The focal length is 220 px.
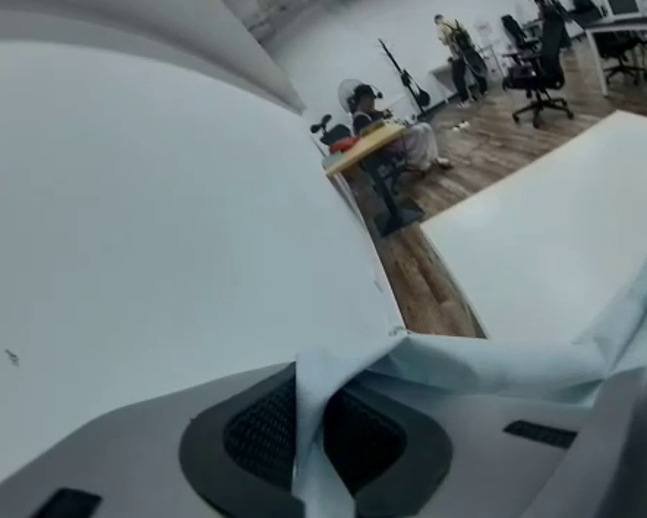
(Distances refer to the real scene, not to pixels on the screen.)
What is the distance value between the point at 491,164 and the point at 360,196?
151.1 cm

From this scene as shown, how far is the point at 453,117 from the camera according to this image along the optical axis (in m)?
2.868

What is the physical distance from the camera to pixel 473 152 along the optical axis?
74.68 inches

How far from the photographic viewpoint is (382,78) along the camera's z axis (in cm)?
342.6

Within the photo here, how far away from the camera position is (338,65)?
3.336m

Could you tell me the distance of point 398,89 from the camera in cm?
353.3

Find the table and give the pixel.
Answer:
(546, 233)

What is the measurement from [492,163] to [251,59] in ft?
6.642

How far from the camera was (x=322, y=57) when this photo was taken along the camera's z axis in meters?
3.277

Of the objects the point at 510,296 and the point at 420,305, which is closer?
the point at 510,296

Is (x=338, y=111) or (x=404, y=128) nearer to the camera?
(x=404, y=128)

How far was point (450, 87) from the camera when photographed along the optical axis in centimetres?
349.9

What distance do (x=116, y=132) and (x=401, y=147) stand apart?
2.230 meters

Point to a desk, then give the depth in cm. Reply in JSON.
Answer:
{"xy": [378, 145], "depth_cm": 133.6}

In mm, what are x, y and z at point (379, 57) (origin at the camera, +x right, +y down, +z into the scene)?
(1123, -3763, 3198)

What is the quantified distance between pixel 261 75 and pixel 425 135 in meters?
1.544

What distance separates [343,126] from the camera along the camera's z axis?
7.738 feet

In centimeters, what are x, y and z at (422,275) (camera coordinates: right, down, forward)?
(62.4, 10.7, 132.9)

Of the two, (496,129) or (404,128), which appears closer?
(404,128)
